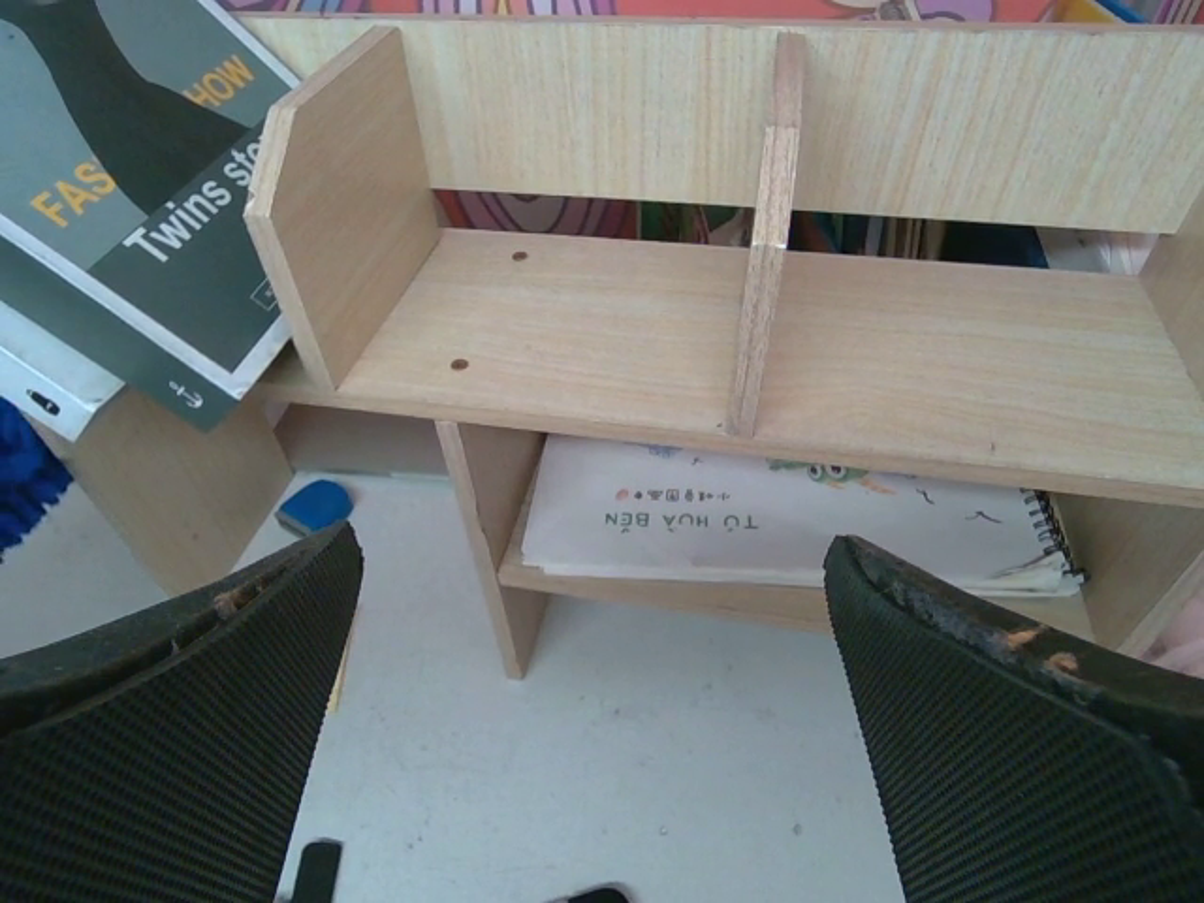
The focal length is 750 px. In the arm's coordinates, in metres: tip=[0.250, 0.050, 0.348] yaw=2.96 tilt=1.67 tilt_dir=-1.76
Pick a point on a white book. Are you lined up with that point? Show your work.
White book: pixel (57, 386)
Where the gripper would land if lowered vertically: (610, 753)
Error right in the image ≈ -0.215 m
Error up in the image ≈ 0.130 m
Image right, in the arm's axes = (cos(yaw), sin(yaw)) = (cos(2.96), sin(2.96)) = (-0.984, 0.181)
Image up, in the arm's axes = (-sin(yaw), cos(yaw)) = (-0.181, -0.984)
Move = error right × image right + error up × image up = -0.215 × (-0.984, 0.181) + 0.130 × (-0.181, -0.984) = (0.188, -0.167) m
New position = tip + move = (0.250, 0.050) + (0.188, -0.167) = (0.438, -0.117) m
Length of the move = √(0.188² + (-0.167)²) = 0.251 m
Lined up (within 0.02 m)? 0.251 ≥ 0.02, so no
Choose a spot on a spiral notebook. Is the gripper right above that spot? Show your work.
Spiral notebook: pixel (646, 512)
Where the gripper would land if lowered vertically: (610, 753)
Error right in the image ≈ 0.016 m
Error up in the image ≈ 0.186 m
Image right, in the arm's axes = (cos(yaw), sin(yaw)) = (cos(2.96), sin(2.96)) = (-0.984, 0.181)
Image up, in the arm's axes = (-sin(yaw), cos(yaw)) = (-0.181, -0.984)
Move = error right × image right + error up × image up = 0.016 × (-0.984, 0.181) + 0.186 × (-0.181, -0.984) = (-0.049, -0.180) m
New position = tip + move = (0.250, 0.050) + (-0.049, -0.180) = (0.201, -0.130) m
Length of the move = √((-0.049)² + (-0.180)²) = 0.187 m
Lined up (within 0.02 m)? 0.187 ≥ 0.02, so no
